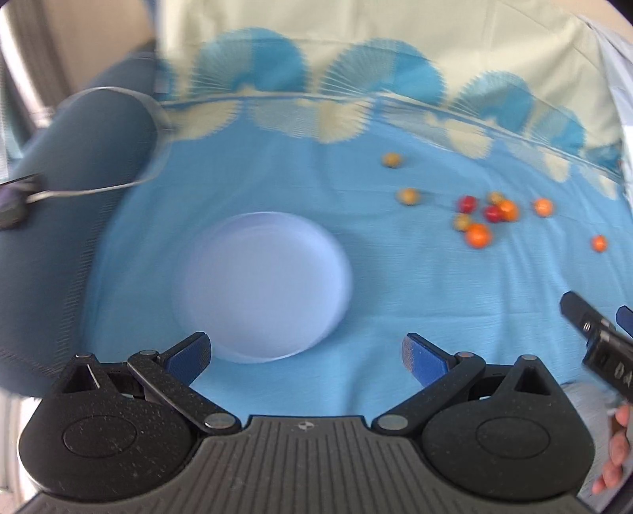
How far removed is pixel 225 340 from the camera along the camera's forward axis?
30.6 centimetres

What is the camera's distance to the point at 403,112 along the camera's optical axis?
540 millimetres

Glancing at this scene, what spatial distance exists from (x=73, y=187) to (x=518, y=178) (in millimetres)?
789

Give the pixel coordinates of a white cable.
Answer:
(103,190)

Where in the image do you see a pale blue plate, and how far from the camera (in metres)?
(261,285), 0.349 metres

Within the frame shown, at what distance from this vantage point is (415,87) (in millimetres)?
518

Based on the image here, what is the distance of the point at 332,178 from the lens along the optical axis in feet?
1.504

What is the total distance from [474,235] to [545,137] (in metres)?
0.566

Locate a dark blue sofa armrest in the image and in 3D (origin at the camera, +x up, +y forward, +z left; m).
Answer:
[79,166], at (0.136, 0.302, 0.319)

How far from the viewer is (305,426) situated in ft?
0.195

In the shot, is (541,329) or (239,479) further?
(541,329)

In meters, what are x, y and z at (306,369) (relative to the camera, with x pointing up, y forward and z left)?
(-0.112, 0.301, 0.002)

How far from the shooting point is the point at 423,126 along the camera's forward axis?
0.538 meters

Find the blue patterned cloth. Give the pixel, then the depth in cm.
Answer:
(396, 316), 33.7 cm

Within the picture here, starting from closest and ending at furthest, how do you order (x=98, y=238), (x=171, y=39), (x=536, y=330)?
1. (x=536, y=330)
2. (x=98, y=238)
3. (x=171, y=39)

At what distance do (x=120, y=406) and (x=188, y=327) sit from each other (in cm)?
27.9

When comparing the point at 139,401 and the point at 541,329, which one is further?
the point at 541,329

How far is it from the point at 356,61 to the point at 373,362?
0.568 m

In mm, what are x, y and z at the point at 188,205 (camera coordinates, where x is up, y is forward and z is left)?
(89, 414, 182)

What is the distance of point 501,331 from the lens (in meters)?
0.322

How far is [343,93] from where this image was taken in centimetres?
55.6

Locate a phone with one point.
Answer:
(10, 202)
